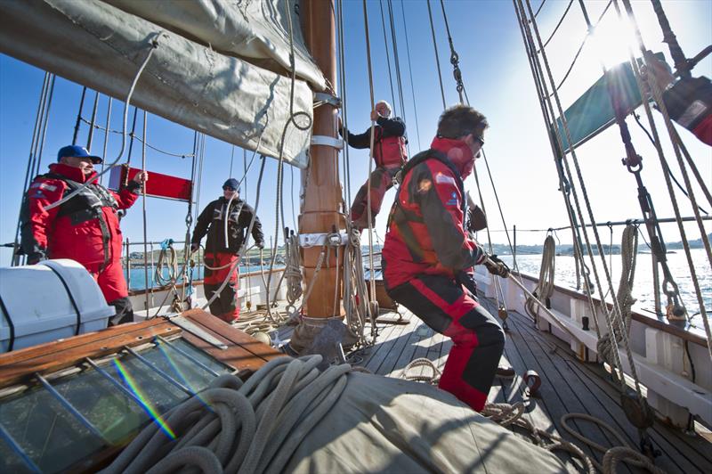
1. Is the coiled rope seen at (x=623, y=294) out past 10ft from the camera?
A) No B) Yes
A
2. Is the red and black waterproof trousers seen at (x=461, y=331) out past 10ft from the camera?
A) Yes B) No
B
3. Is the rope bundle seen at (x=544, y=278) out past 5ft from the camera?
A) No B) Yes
B
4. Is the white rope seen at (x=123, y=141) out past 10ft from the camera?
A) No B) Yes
A
